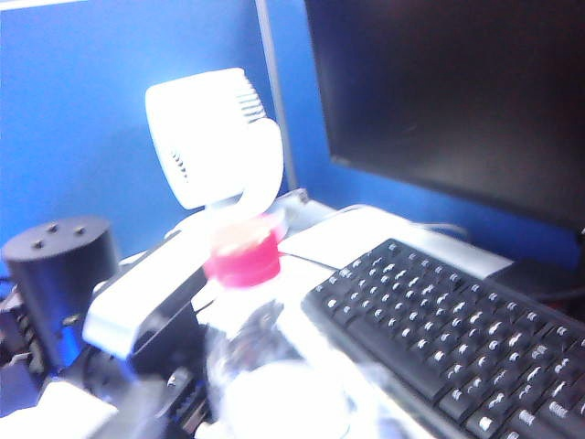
Approach-axis distance from fingertips to the cap at (243, 260), please. (in centimetres) A rough figure will do.
7 centimeters
aim check on the cap at (243, 260), tolerance 1.1 centimeters
(Y/N)
N
